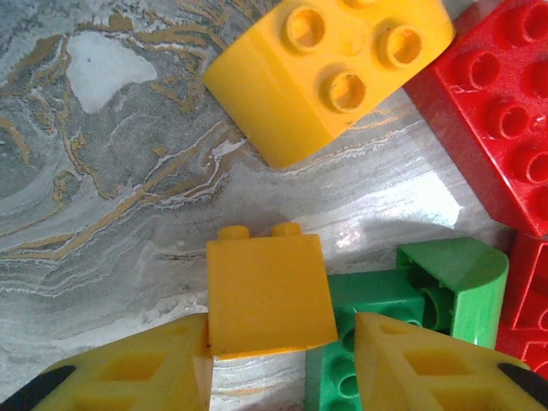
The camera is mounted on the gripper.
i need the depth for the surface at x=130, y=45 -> The camera is 8.6 centimetres from the surface at x=130, y=45.
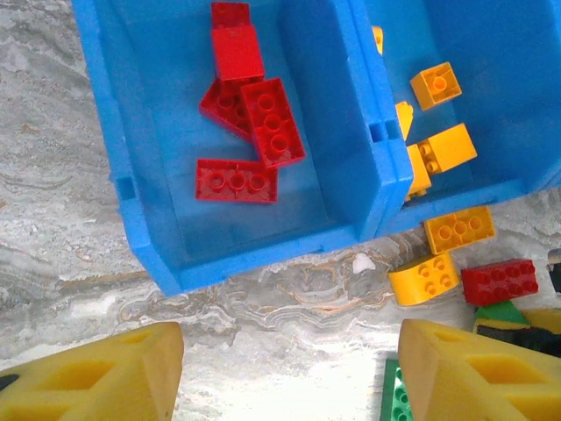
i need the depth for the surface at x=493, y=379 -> The camera is 7.0 centimetres from the surface at x=493, y=379.
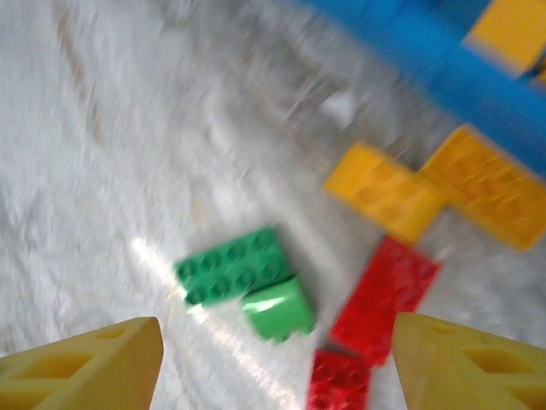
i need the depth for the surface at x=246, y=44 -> The camera is 21.8 centimetres from the surface at x=246, y=44.
